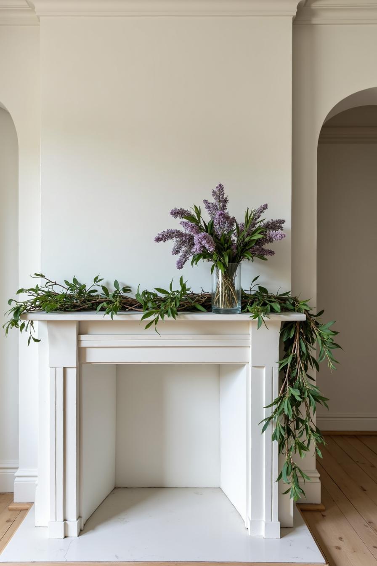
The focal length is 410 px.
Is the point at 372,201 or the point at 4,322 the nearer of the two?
the point at 4,322

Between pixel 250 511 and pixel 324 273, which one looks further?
pixel 324 273

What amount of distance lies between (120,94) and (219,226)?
88 centimetres

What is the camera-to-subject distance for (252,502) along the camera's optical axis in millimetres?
1815

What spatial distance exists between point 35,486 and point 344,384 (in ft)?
7.58

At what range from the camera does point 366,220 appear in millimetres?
3205

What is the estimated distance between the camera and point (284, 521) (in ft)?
6.24

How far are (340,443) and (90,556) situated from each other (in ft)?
6.62

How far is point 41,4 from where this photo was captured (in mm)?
2010

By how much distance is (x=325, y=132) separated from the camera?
3154mm

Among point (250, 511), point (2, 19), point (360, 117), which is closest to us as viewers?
point (250, 511)

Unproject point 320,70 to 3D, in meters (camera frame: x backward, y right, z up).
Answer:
(-2.15, 0.70, 1.12)

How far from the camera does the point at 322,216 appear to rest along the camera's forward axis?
10.5 feet

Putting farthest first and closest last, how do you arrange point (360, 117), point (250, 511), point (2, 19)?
1. point (360, 117)
2. point (2, 19)
3. point (250, 511)

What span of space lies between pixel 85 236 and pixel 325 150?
6.93 ft

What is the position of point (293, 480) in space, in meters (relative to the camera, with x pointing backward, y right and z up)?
(-1.79, 0.46, -0.86)

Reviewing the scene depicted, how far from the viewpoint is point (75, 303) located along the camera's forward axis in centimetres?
189

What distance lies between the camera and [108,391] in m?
2.14

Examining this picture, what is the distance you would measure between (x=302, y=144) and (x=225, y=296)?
97 cm

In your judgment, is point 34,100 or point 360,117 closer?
point 34,100

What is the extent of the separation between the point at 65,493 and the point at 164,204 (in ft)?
4.61

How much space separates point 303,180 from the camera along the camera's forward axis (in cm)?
216

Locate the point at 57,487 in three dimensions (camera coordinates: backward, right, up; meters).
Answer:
(-1.79, -0.57, -0.89)
